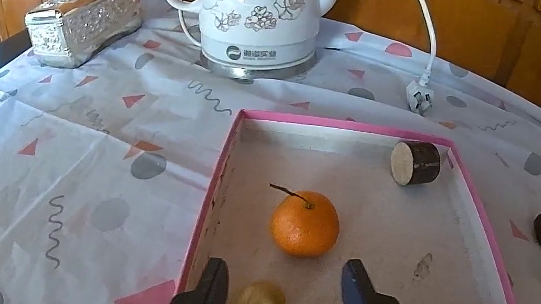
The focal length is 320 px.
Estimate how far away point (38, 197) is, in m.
0.208
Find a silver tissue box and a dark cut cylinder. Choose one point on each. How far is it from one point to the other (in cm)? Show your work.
Silver tissue box: pixel (84, 25), depth ≈ 35.5 cm
Dark cut cylinder: pixel (416, 163), depth ≈ 22.1 cm
Offset across the image ≈ 43.1 cm
Depth offset = 35.5 - 22.1 = 13.4 cm
Total distance = √(offset across the image² + depth offset²) = √(43.1² + 13.4²) = 45.1 cm
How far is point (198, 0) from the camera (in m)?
0.337
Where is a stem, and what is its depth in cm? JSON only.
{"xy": [309, 205], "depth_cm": 18.0}
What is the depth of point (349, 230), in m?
0.210
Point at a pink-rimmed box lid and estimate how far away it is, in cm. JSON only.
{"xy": [480, 217], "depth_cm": 19.5}
